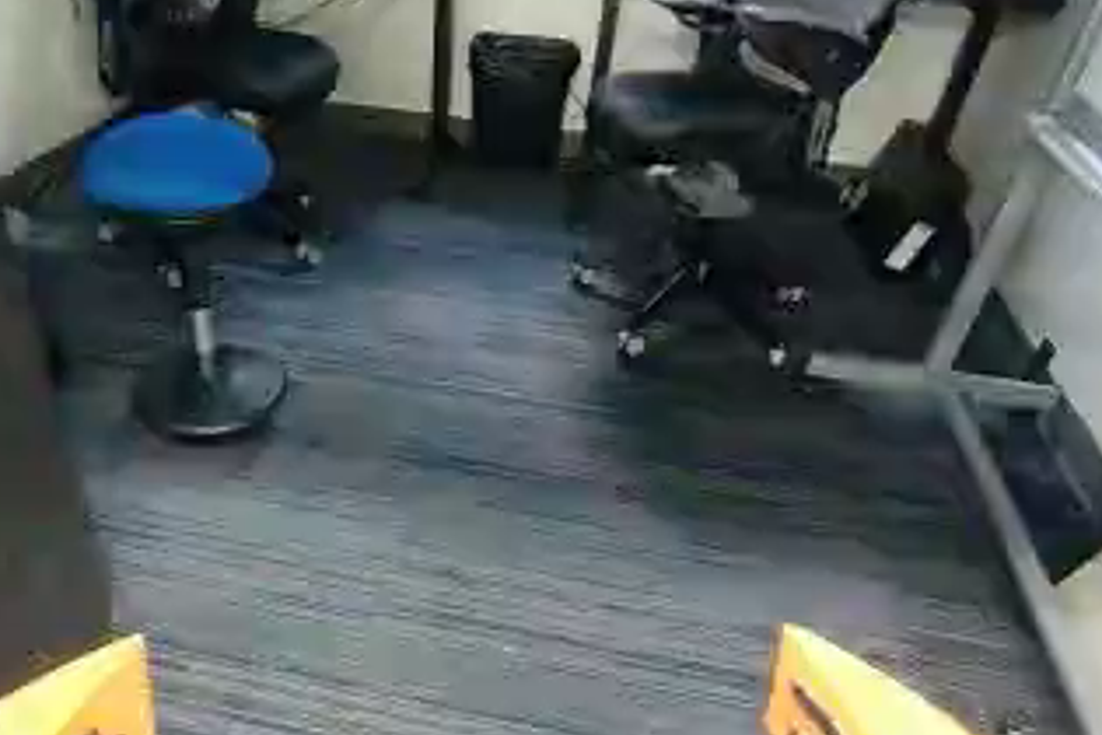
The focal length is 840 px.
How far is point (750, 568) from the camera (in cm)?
149.2
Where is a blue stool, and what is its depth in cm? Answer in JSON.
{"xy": [166, 173], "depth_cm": 138.6}
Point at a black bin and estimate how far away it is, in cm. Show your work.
Location: (526, 75)
Opposite edges: (472, 96), (566, 105)
Apparent size = sqrt((566 - 472)^2 + (105 - 96)^2) = 94 px
True size ≈ 32.4 cm
Distance from the camera = focal length * true size / apparent size = 840 * 32.4 / 94 = 289.5 cm
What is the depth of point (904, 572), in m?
1.499
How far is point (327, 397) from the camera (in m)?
1.846
